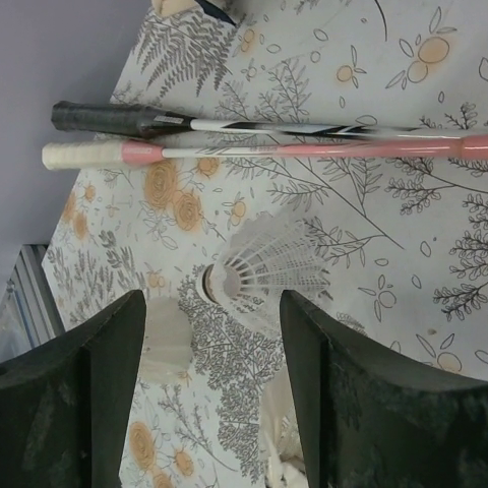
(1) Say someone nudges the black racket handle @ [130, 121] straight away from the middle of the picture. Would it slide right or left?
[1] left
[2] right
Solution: [1]
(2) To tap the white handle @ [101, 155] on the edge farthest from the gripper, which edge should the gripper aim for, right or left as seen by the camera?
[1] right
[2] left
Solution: [2]
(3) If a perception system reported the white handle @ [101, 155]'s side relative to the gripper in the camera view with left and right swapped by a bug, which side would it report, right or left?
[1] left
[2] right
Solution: [2]
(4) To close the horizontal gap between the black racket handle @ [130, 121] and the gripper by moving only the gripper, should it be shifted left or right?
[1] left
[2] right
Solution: [1]
